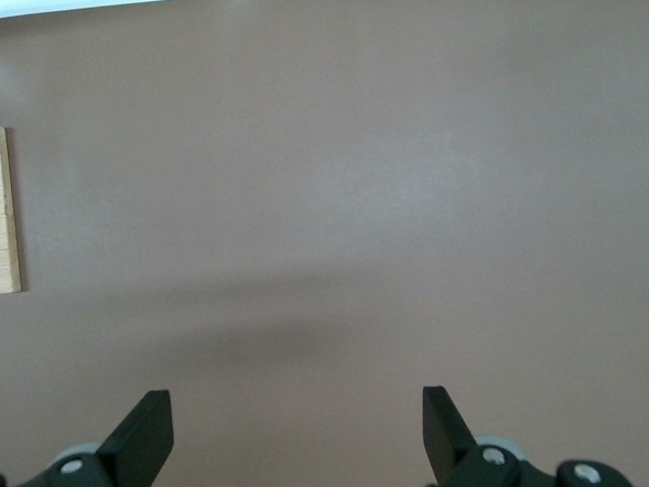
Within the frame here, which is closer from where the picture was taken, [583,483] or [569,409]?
[583,483]

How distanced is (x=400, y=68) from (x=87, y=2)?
1.519 feet

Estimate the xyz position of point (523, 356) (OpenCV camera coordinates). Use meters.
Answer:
(0.283, 0.161, 0.602)

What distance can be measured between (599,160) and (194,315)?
61.8cm

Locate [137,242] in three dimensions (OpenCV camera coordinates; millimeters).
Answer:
(-272, -1, 619)

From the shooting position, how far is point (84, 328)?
0.62 metres

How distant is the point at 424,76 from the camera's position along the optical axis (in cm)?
59.8

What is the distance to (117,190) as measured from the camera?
61.8 cm

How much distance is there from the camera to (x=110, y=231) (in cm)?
62.0

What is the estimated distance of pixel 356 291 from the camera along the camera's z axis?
0.61 m

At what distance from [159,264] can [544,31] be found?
64.2cm

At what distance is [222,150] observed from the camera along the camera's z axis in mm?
611

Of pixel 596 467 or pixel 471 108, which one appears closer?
pixel 596 467

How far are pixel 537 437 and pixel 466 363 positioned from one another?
0.15 metres

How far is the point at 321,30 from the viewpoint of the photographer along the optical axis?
60.1 cm

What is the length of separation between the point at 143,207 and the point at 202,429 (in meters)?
0.33

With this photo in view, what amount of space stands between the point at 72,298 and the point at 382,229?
46.4 centimetres

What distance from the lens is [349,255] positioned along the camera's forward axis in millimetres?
608

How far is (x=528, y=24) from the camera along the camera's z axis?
590 mm

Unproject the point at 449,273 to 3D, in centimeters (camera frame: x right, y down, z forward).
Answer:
(17.6, 4.3, 60.4)
